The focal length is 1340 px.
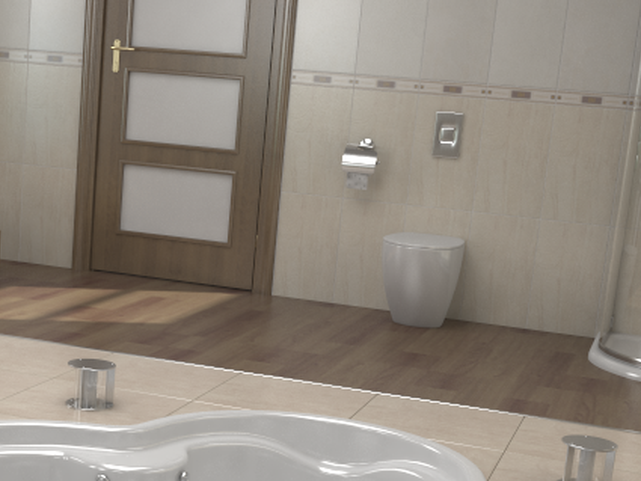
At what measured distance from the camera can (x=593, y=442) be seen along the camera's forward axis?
146 inches

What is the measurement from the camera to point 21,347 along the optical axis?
4.82 meters

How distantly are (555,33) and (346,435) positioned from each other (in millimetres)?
2603

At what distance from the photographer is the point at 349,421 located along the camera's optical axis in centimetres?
413

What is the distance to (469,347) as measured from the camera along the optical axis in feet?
18.4

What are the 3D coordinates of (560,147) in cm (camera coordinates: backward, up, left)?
(-608, 40, -105)

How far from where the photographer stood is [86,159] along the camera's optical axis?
21.9ft

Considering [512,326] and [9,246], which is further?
[9,246]

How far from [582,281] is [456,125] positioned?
0.90 meters

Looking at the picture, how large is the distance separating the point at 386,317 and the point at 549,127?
1098 millimetres

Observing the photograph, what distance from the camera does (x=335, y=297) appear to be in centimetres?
641

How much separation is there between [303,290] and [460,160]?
3.14 feet

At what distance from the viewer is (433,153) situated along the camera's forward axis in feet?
20.4

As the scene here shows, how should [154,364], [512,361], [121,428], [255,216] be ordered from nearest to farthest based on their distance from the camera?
[121,428] < [154,364] < [512,361] < [255,216]

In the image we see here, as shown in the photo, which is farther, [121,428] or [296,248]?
[296,248]

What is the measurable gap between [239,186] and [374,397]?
85.5 inches

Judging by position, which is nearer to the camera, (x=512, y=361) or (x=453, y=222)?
(x=512, y=361)

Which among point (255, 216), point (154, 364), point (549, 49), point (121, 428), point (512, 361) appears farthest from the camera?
point (255, 216)

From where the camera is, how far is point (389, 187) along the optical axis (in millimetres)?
6293

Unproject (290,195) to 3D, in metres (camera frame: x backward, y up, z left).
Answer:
(-6.42, 0.21, 0.15)

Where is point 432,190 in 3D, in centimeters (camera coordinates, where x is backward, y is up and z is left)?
(-625, 22, -51)

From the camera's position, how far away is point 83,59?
21.7 feet

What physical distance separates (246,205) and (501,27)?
1431 mm
